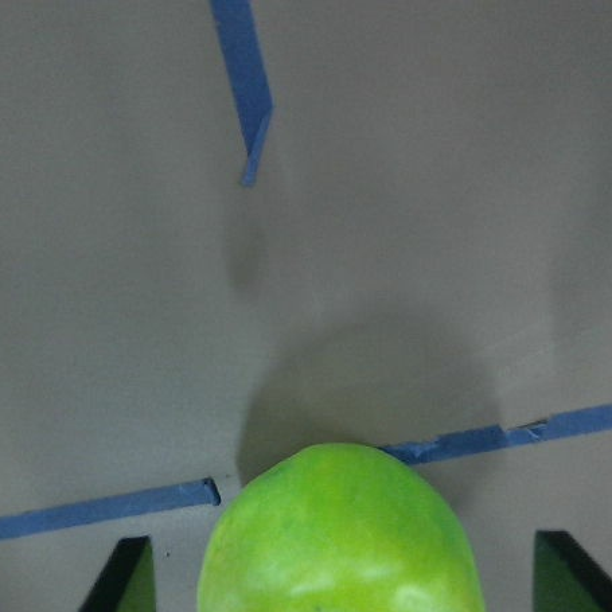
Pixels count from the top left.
From the viewpoint of this photo, the lime green apple at (x=339, y=550) is 15 cm away.
